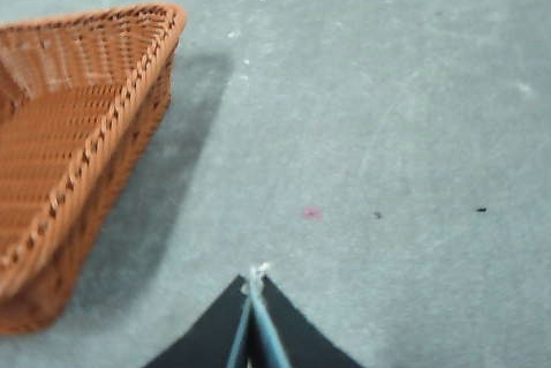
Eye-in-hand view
Question: To get my fingers lined up with the woven reddish-brown basket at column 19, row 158, which way and how far do I move sideways? Reply in plain English.
Answer: Roughly 0.179 metres left for the woven reddish-brown basket.

Question: How far forward, along the gripper's axis, is the woven reddish-brown basket from the tips of the jaws? Reply in plain English.
Answer: About 0.258 metres along the axis.

